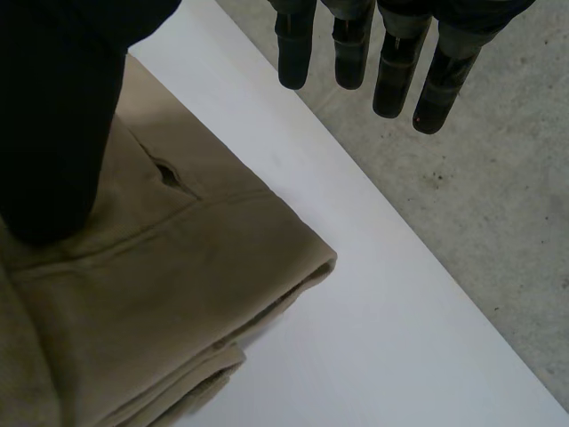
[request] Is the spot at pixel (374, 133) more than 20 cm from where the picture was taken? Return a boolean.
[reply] true
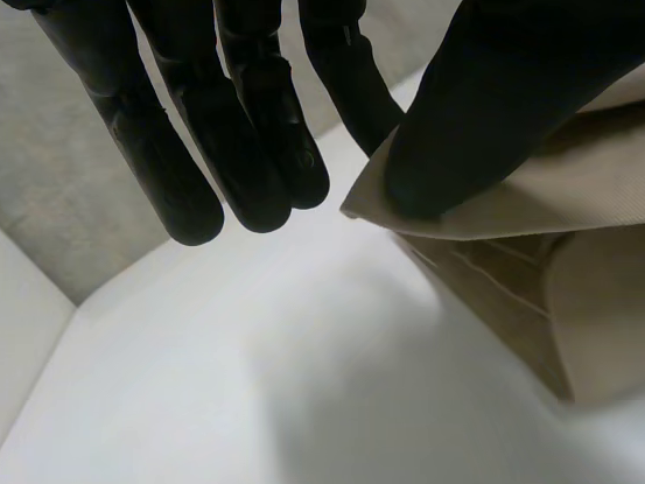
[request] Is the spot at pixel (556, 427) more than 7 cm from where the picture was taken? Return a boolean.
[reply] true
